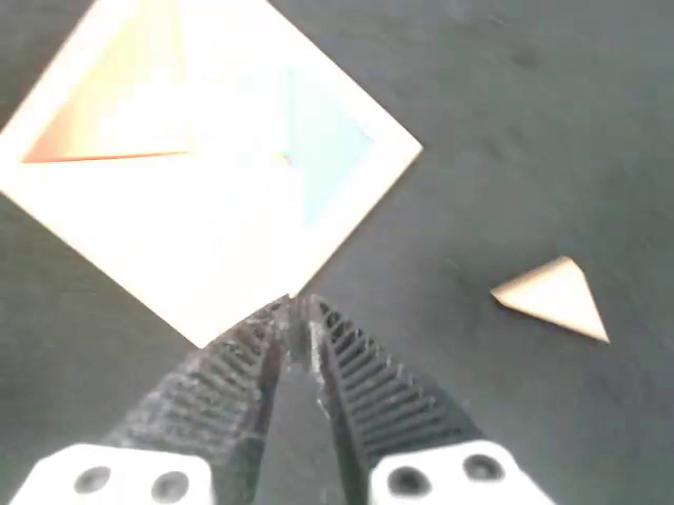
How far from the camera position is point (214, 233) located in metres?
0.195

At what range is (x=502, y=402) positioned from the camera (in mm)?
216

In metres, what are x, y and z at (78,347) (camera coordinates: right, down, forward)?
(-0.106, 0.043, 0.202)

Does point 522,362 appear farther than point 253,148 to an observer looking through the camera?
Yes

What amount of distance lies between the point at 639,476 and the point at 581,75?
186mm

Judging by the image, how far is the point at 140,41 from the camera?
0.598 feet

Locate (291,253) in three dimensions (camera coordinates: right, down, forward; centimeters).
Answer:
(-1.7, 0.3, 19.8)

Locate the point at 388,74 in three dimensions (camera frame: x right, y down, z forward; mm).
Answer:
(23, -69, 192)

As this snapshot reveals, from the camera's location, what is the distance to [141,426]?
0.083 meters

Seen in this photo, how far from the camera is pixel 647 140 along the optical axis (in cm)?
20.0

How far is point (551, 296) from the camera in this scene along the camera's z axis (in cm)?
20.6

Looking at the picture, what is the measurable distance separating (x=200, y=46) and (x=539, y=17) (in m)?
0.134

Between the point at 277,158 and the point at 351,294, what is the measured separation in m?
0.065

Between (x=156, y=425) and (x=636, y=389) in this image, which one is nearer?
(x=156, y=425)

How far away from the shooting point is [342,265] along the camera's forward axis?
0.665ft

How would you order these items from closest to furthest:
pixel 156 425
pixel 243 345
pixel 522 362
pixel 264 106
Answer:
pixel 156 425 → pixel 243 345 → pixel 264 106 → pixel 522 362

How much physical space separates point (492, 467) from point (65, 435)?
0.198 meters

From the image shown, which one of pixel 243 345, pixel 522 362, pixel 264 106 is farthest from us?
pixel 522 362

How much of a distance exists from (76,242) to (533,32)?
20.1 cm

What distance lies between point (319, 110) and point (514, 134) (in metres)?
0.081

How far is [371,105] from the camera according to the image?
190 millimetres

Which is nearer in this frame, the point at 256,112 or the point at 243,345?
the point at 243,345

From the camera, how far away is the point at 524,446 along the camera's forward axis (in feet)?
0.721
